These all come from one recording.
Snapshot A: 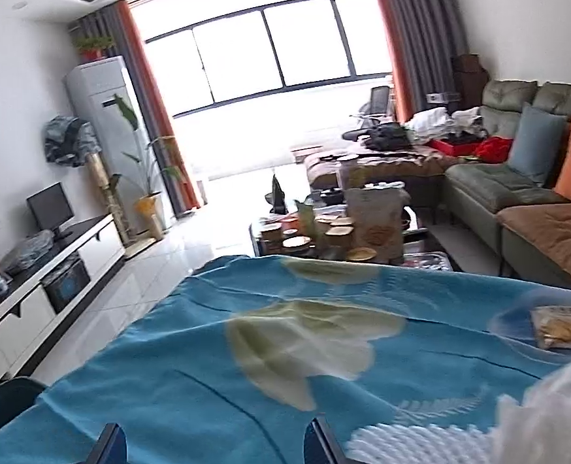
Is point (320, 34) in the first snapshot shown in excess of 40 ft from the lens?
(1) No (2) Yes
(1) No
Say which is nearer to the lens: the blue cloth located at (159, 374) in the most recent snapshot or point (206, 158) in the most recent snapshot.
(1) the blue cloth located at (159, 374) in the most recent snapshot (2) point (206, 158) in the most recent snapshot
(1) the blue cloth located at (159, 374) in the most recent snapshot
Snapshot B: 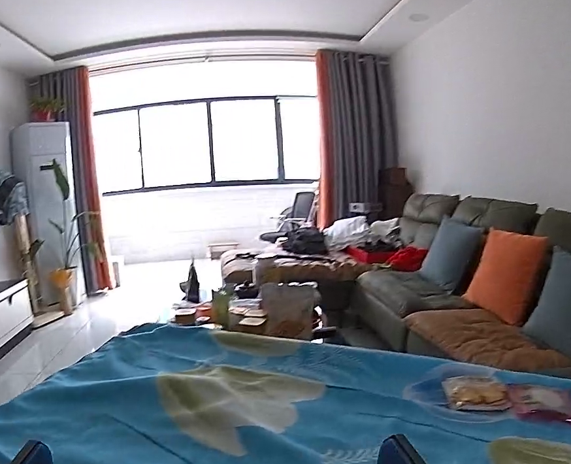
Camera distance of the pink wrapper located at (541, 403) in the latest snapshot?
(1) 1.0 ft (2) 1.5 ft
(1) 1.0 ft
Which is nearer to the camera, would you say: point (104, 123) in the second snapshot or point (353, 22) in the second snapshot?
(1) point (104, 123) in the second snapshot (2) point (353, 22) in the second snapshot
(2) point (353, 22) in the second snapshot
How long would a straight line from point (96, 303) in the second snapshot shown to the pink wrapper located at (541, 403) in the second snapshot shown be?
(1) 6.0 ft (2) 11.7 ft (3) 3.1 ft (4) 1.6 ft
(2) 11.7 ft
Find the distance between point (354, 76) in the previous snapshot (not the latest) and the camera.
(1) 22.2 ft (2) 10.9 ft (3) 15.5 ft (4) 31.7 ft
(3) 15.5 ft
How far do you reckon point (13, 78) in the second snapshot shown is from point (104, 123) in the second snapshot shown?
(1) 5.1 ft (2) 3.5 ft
(1) 5.1 ft
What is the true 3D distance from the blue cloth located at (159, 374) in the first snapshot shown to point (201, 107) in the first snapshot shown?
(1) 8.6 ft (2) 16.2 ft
(2) 16.2 ft
